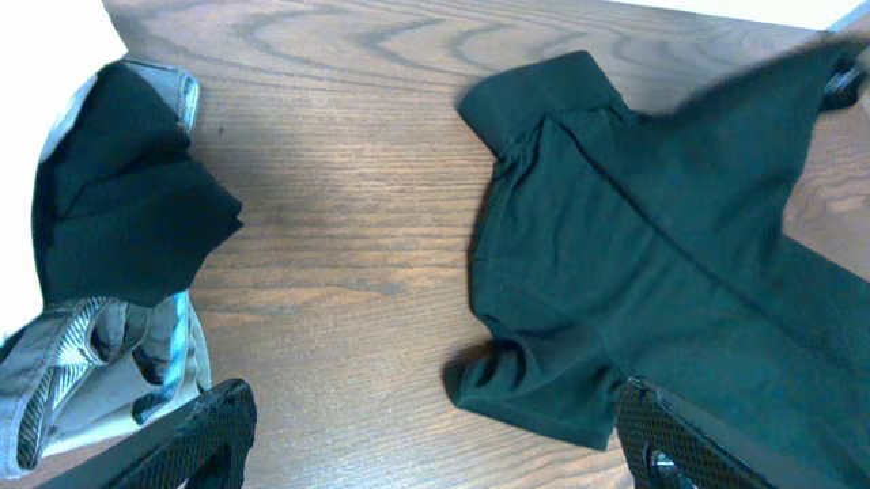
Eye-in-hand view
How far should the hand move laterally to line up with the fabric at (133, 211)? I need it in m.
For the fabric at (133, 211): 0.154 m left.

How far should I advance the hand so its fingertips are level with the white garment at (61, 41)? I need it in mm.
I'd say 168 mm.

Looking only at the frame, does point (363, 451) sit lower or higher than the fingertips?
In the frame, point (363, 451) appears lower than the fingertips.

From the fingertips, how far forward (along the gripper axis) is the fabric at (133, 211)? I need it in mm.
136 mm in the pointing direction.

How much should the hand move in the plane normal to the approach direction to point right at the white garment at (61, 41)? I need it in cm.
Go 18.6 cm left and 6.7 cm up.

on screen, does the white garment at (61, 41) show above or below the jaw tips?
In the picture, the white garment at (61, 41) is above the jaw tips.

